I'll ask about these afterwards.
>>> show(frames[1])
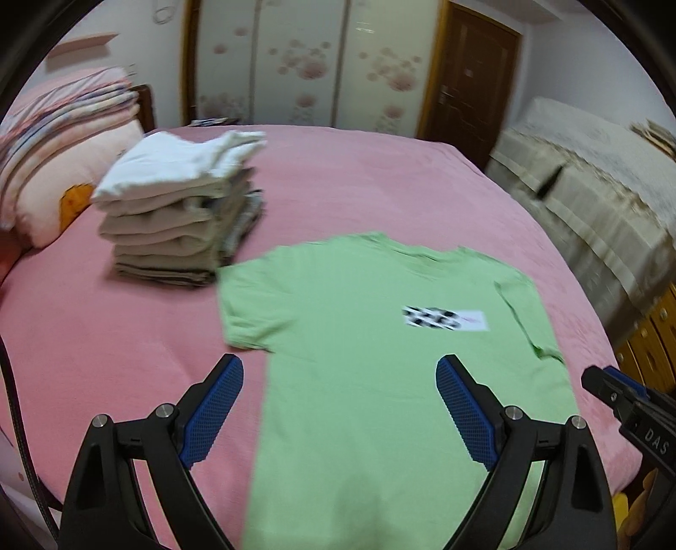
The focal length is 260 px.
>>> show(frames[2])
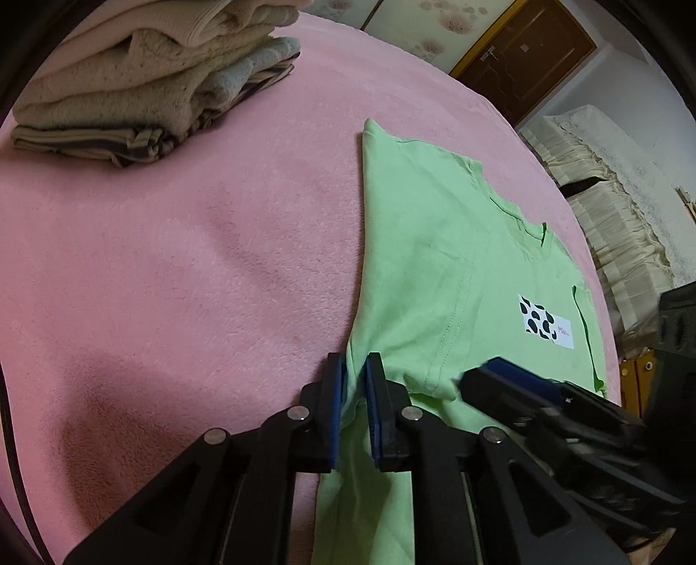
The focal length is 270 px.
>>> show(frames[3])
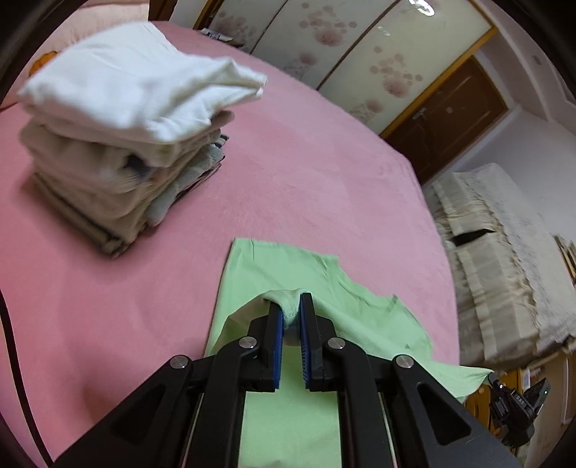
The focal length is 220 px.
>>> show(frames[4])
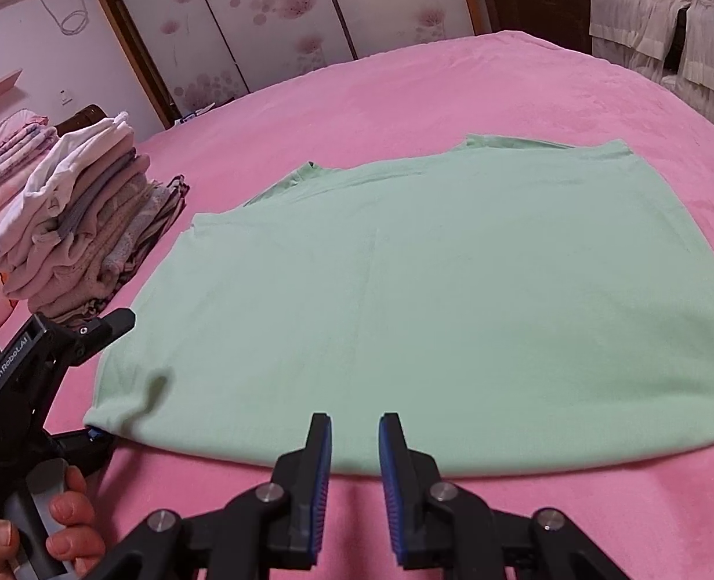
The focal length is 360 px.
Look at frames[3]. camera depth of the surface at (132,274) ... 21.1 centimeters
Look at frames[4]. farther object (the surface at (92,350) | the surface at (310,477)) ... the surface at (92,350)
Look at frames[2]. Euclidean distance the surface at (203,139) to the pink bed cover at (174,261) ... 8.9 centimeters
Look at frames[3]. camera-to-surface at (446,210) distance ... 129.6 centimeters
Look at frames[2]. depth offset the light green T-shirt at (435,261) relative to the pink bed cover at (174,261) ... 5.3 centimeters
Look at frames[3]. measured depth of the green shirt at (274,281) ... 29.8 centimeters
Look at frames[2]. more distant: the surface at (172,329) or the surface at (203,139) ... the surface at (203,139)
